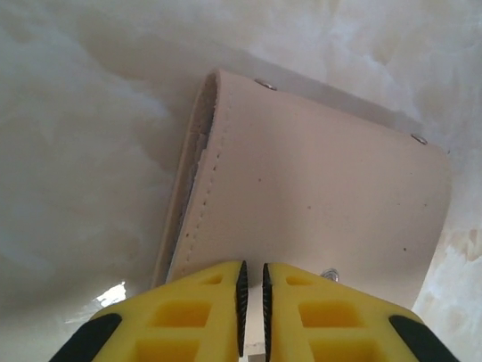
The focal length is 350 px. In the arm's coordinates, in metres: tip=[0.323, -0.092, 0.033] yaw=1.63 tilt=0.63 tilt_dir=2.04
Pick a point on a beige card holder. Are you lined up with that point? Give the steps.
Beige card holder: at (290, 179)
Where the gripper would land if it went straight down: (251, 276)
Error right in the picture ≈ 0.013 m
Error up in the picture ≈ 0.025 m
Picture right, in the arm's axes = (cos(yaw), sin(yaw)) = (cos(1.63), sin(1.63)) = (-0.059, 0.998)
Picture up, in the arm's axes = (-sin(yaw), cos(yaw)) = (-0.998, -0.059)
Move = error right × picture right + error up × picture up = 0.013 × (-0.059, 0.998) + 0.025 × (-0.998, -0.059) = (-0.026, 0.011) m
Goal = tip + move = (0.323, -0.092) + (-0.026, 0.011) = (0.297, -0.081) m
Distance to move = √((-0.026)² + 0.011²) = 0.028 m
Lined up (within 0.02 m)? 0.028 ≥ 0.02, so no
